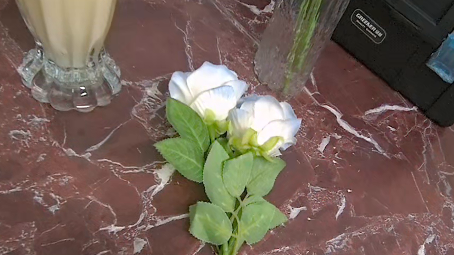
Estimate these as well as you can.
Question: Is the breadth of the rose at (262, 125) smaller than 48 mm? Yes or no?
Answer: No.

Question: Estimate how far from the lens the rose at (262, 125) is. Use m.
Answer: Approx. 0.361 m.

